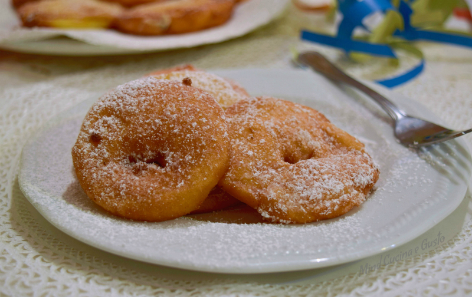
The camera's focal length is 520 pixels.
Question: Find the real distance, not the image one, between the blue paper streamer at pixel (347,43) and the fork handle at pixel (348,80).
A: 7 centimetres B: 15 centimetres C: 58 centimetres D: 29 centimetres
Answer: A

Question: Which is farther from the spot the photo was taken from, the fork handle at pixel (348,80) or the blue paper streamer at pixel (347,43)?
A: the blue paper streamer B: the fork handle
Answer: A

